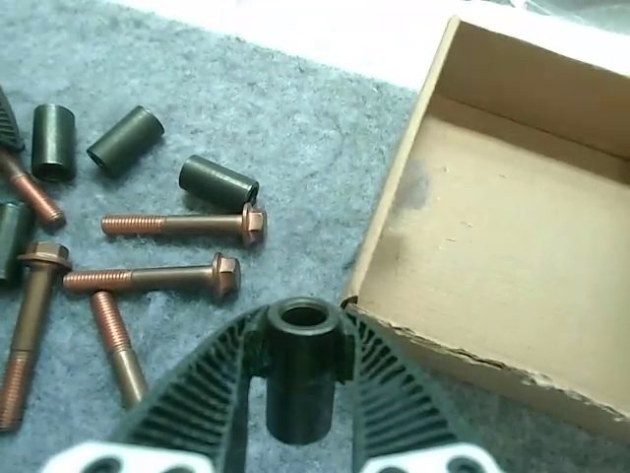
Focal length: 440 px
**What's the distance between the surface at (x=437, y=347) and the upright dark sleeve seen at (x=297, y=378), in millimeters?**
59 millimeters

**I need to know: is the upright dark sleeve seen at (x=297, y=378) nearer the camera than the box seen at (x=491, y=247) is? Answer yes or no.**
yes

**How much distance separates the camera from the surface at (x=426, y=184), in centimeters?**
22.8 centimeters

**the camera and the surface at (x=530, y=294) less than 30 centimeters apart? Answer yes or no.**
yes

